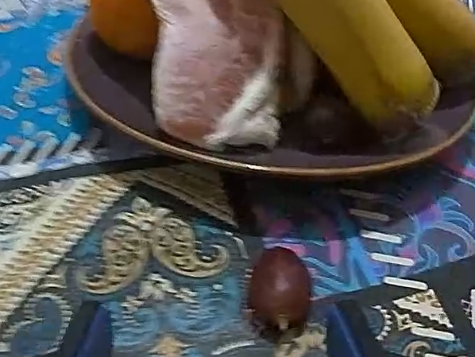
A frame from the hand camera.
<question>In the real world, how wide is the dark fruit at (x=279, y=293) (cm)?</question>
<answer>1.8</answer>
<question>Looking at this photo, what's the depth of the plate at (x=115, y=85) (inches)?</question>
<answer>8.1</answer>
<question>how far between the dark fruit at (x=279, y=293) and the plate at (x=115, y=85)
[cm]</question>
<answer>11.9</answer>
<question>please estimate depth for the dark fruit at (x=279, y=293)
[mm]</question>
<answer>137</answer>
